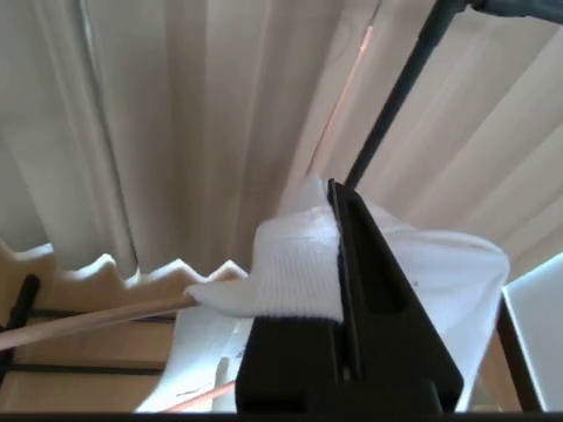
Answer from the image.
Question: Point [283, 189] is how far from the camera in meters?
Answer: 0.998 meters

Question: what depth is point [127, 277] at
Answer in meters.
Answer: 1.306 meters

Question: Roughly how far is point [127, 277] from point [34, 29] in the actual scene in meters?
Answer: 0.862 meters

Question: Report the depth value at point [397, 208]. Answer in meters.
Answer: 1.109 meters

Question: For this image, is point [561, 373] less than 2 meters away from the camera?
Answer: yep

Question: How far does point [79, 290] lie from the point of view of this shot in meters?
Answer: 1.297 meters

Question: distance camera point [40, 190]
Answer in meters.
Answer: 0.958 meters

